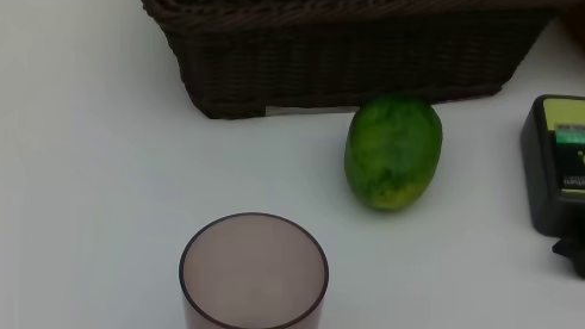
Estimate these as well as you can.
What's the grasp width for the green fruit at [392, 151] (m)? 0.059 meters
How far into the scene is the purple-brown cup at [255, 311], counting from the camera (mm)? 389 millimeters
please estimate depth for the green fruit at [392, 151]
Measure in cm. 44.8 centimeters
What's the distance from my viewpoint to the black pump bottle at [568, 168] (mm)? 453 millimeters
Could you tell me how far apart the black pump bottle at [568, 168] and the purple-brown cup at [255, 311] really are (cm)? 22.3 centimeters
